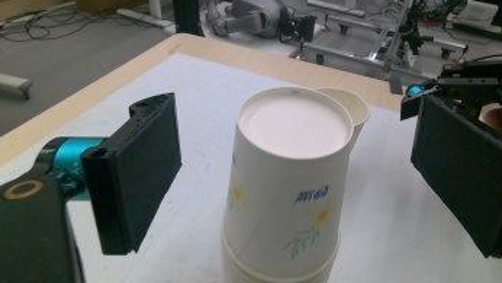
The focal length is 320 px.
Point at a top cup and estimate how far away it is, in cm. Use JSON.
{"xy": [287, 174], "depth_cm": 13.3}
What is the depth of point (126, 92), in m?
0.461
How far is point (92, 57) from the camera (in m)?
1.769
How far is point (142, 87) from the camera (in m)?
0.473
